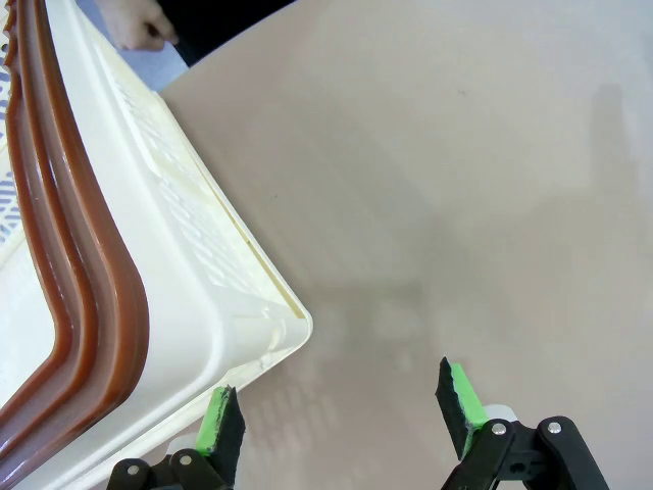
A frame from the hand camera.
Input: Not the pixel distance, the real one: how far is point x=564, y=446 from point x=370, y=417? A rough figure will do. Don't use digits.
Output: eighteen centimetres
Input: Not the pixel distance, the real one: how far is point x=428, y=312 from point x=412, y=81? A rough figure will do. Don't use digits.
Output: nineteen centimetres
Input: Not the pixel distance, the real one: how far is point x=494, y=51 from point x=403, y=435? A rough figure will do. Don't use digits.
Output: thirty-three centimetres
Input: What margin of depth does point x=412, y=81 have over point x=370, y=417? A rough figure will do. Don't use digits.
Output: four centimetres
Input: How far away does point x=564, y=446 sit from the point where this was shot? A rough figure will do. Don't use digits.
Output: seven centimetres
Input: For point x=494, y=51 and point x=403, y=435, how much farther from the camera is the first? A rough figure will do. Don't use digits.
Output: five centimetres
